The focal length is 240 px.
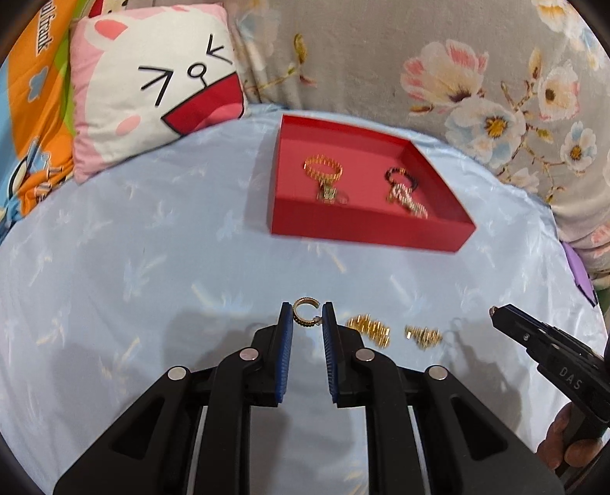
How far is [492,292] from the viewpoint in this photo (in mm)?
234

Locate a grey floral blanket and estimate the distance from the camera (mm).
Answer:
[462, 73], 312 mm

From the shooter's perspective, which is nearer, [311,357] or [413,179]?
[311,357]

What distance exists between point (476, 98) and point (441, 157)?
0.591ft

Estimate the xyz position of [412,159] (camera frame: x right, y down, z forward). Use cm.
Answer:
(19.4, -16.0, 38.2)

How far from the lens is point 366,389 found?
2.55 inches

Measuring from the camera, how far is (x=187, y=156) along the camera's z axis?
0.312 m

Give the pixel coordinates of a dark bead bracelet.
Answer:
(401, 177)

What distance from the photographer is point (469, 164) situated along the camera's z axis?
43.7 cm

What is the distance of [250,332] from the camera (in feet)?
0.532

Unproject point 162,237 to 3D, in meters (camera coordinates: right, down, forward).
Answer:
(-0.139, -0.010, 0.203)

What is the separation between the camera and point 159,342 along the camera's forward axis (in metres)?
0.139

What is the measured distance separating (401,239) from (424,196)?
153 millimetres

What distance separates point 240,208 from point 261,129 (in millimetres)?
215

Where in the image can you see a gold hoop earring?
(305,314)

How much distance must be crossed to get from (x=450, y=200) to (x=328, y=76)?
0.357 metres

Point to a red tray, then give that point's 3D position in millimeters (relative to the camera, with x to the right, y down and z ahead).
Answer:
(368,230), at (64, -17, 232)

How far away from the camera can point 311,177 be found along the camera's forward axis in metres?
0.316

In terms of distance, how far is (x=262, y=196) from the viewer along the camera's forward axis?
0.272 m

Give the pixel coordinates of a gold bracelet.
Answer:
(323, 170)

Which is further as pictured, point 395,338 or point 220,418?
point 395,338

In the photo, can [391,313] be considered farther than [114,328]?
Yes
